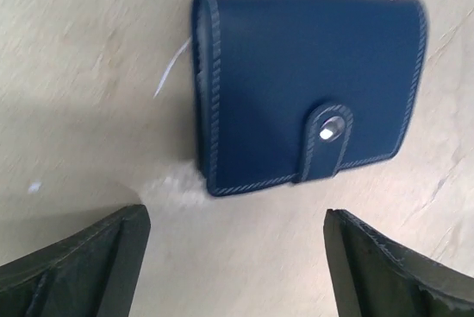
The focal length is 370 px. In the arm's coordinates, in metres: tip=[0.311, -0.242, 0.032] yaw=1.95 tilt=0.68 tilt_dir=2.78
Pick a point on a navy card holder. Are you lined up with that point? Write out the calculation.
Navy card holder: at (308, 60)
Spot straight below the gripper: (213, 193)
Error right in the picture ≈ 0.029 m
Error up in the picture ≈ 0.059 m
Picture right, in the arm's axes = (cos(yaw), sin(yaw)) = (cos(1.95), sin(1.95)) = (-0.370, 0.929)
Picture up, in the arm's axes = (-sin(yaw), cos(yaw)) = (-0.929, -0.370)
Move = error right × picture right + error up × picture up = 0.029 × (-0.370, 0.929) + 0.059 × (-0.929, -0.370) = (-0.066, 0.005) m
Target = tip + move = (0.311, -0.242) + (-0.066, 0.005) = (0.245, -0.237) m
Distance to move = √((-0.066)² + 0.005²) = 0.066 m
Lined up (within 0.02 m)? 0.066 ≥ 0.02, so no
